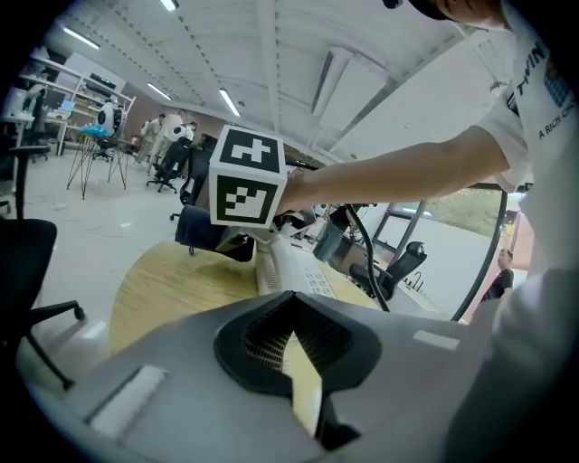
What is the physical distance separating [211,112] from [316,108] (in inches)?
157.66

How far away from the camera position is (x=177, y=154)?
1.889 meters

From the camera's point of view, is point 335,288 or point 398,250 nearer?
point 335,288

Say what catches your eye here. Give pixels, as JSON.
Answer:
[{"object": "phone", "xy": [295, 268]}]

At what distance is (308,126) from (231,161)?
401.2cm

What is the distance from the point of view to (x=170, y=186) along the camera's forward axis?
219.8cm

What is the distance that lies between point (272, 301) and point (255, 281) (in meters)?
0.173

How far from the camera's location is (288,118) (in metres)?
3.123

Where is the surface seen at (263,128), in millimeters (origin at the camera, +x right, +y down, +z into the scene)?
(-898, -3180, 3807)

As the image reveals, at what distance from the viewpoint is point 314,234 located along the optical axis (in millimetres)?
3827

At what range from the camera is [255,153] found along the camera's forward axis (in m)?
0.112

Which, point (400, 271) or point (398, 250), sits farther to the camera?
point (398, 250)

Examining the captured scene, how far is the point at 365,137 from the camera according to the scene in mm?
2427

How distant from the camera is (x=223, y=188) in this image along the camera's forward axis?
0.105 m

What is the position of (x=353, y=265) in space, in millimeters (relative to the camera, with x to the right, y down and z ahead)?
(786, 491, 1614)

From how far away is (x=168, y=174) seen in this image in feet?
6.516

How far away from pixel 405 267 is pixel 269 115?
4.558 meters

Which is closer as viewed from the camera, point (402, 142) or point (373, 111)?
point (373, 111)
